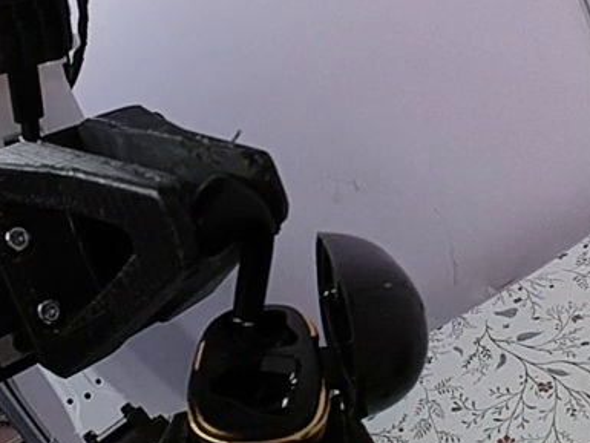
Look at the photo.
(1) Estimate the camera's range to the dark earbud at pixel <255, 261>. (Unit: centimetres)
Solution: Approximately 10.1 centimetres.
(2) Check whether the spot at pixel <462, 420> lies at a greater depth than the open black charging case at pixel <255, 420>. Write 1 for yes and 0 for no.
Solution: 1
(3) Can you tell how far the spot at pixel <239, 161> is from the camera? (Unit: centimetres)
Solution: 10.4 centimetres.
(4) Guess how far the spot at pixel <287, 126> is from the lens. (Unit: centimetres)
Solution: The depth is 63.9 centimetres.
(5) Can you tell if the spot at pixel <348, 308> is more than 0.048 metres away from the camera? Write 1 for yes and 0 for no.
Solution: 1
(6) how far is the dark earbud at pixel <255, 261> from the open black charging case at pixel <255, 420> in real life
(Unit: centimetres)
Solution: About 3.4 centimetres, straight-line.
